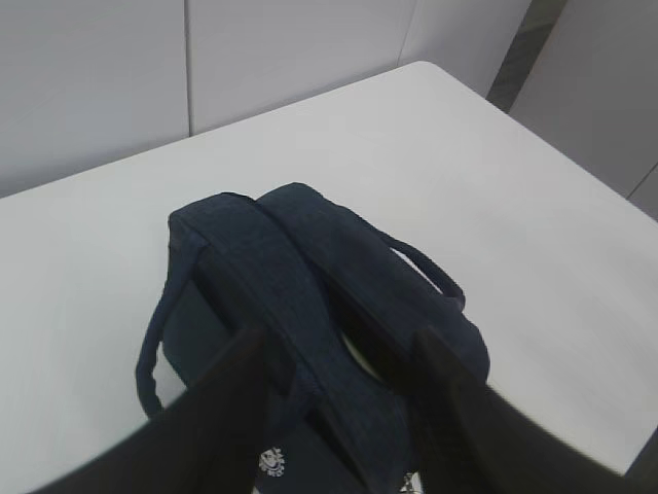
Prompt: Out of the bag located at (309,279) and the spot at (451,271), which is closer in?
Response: the bag located at (309,279)

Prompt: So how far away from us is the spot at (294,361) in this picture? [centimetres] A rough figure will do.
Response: 27 cm

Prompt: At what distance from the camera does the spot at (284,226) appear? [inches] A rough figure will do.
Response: 13 in

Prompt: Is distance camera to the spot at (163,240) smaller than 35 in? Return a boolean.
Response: true

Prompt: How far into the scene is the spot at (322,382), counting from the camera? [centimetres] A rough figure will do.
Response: 27 cm

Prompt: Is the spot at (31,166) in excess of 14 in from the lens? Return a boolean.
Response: true

